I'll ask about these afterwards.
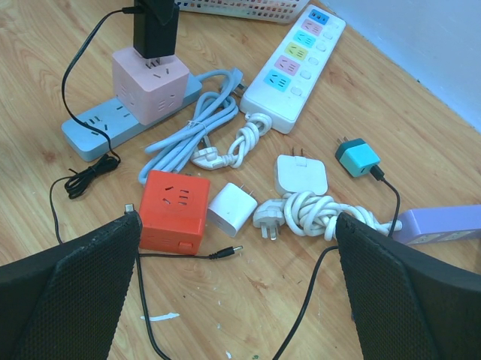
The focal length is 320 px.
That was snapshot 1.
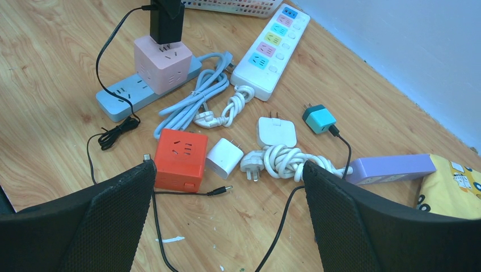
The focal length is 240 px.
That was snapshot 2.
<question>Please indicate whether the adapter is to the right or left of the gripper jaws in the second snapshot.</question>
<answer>left</answer>
